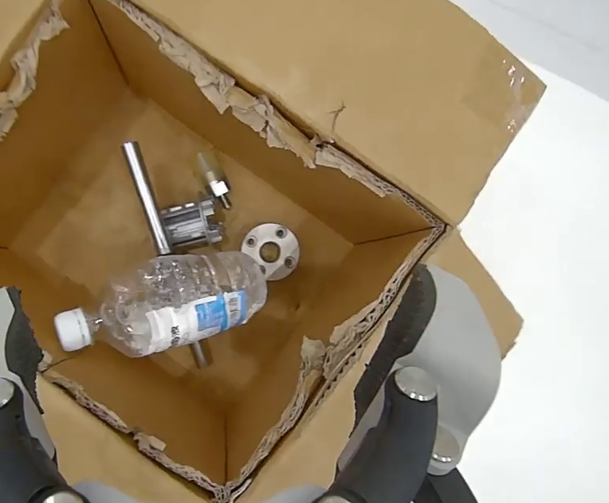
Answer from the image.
For this image, determine the depth of the cardboard box at (287, 5). Round it.
It's 25 cm away.

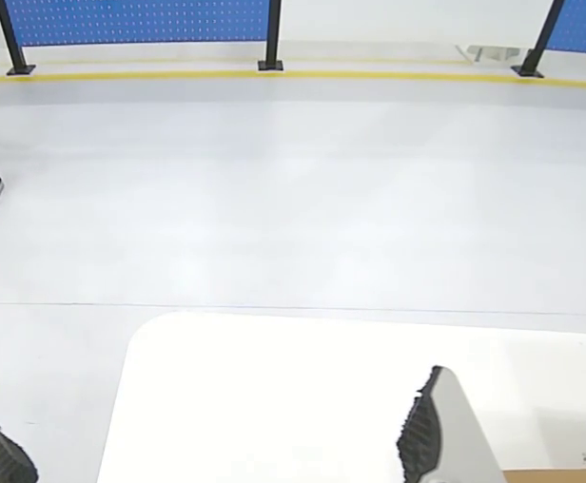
For this image, determine the depth of pixel (283, 217). Round it.
It's 174 cm away.

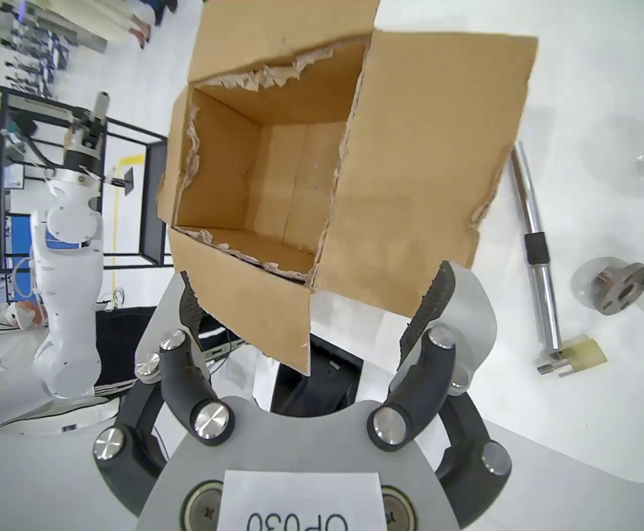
For this image, determine the depth of pixel (527, 45). Round it.
It's 15 cm away.

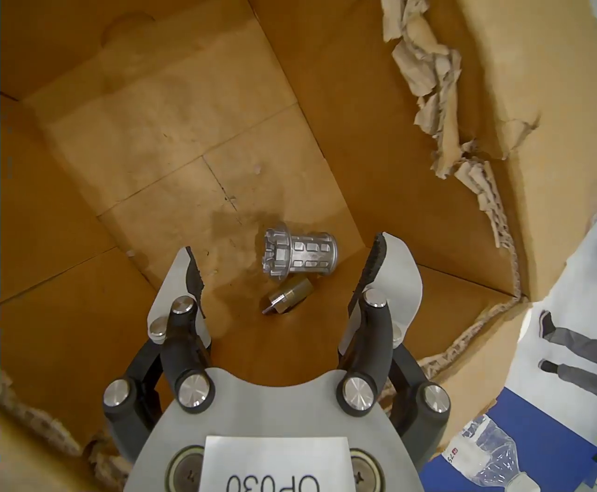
For this image, determine the depth of pixel (514, 395). Round it.
It's 56 cm away.

